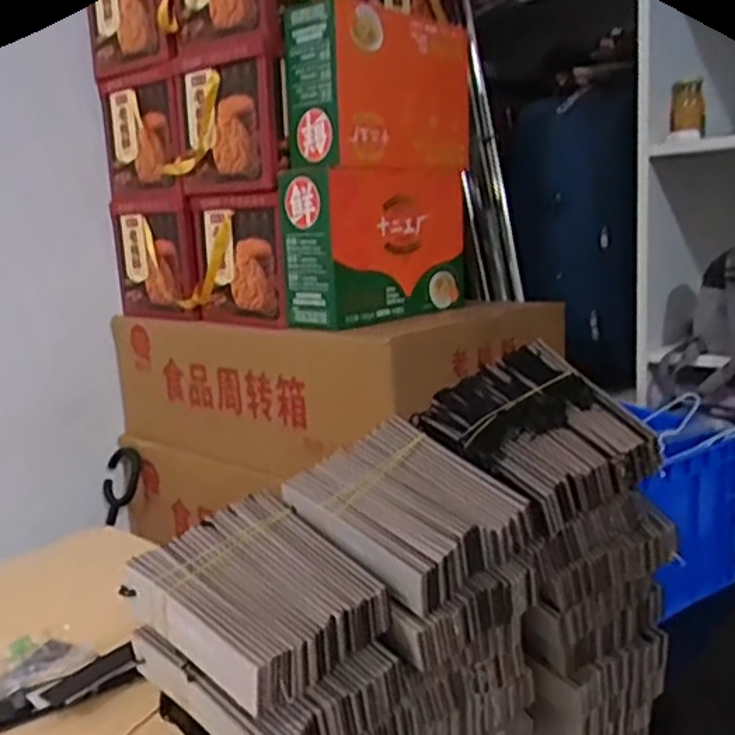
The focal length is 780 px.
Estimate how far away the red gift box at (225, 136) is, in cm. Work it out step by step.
Endpoints: (228, 60), (228, 193)
Real span ≈ 24.2 cm
Span in pixels = 193 − 60 = 133 px
Depth = focal length × real span / span in pixels = 780 × 24.2 / 133 = 141.9 cm
